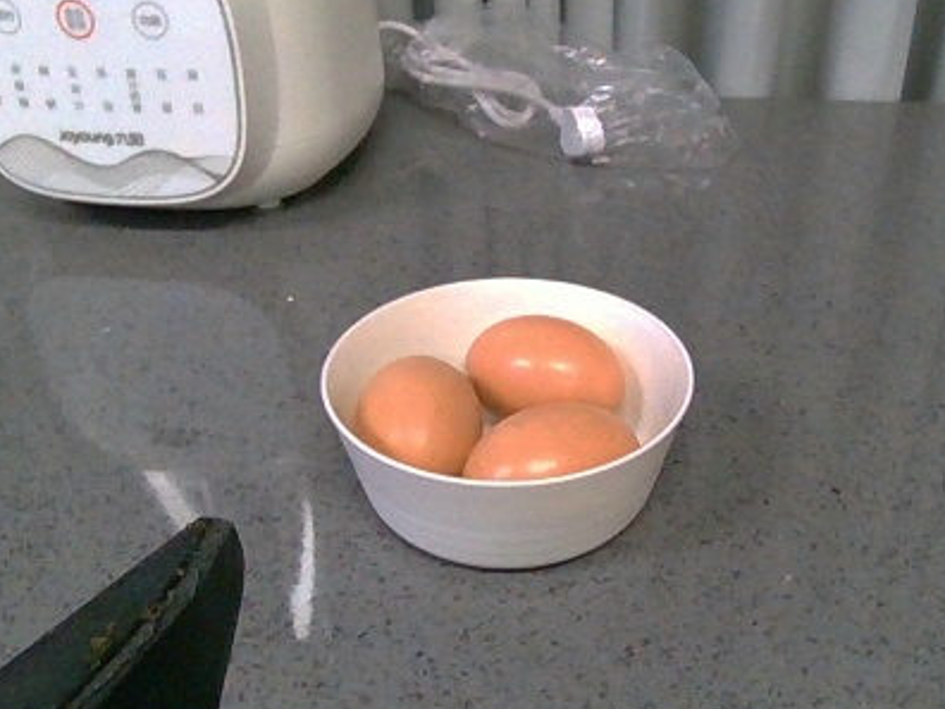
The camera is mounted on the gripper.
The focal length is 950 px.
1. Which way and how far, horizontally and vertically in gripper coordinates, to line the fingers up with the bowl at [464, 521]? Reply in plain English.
Move the gripper 28 millimeters to the left and 116 millimeters down.
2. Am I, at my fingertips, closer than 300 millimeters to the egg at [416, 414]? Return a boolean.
true
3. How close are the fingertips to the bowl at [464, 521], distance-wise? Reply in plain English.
The bowl is 181 millimeters away.
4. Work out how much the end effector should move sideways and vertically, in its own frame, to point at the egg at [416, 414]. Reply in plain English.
To line the gripper up with the egg at [416, 414] in its own frame, it should move 45 millimeters to the left and 103 millimeters down.
